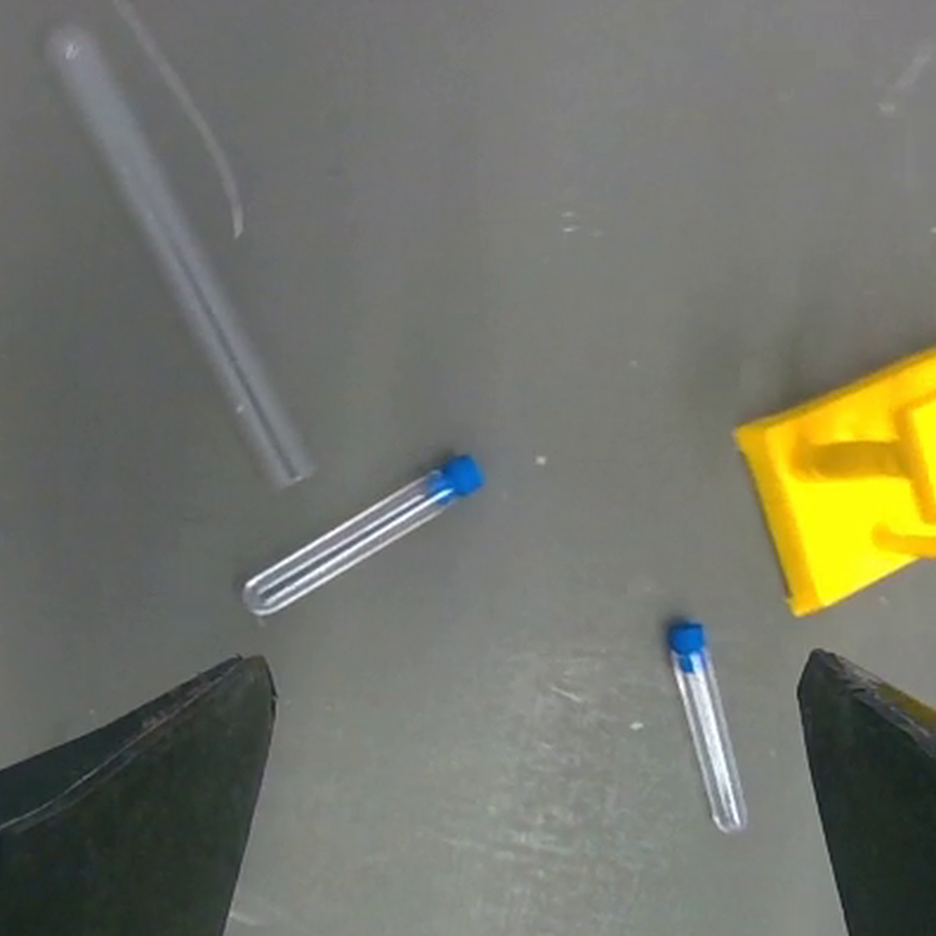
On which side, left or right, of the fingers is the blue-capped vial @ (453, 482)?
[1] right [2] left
2
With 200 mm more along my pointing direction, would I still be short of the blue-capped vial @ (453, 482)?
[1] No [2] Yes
1
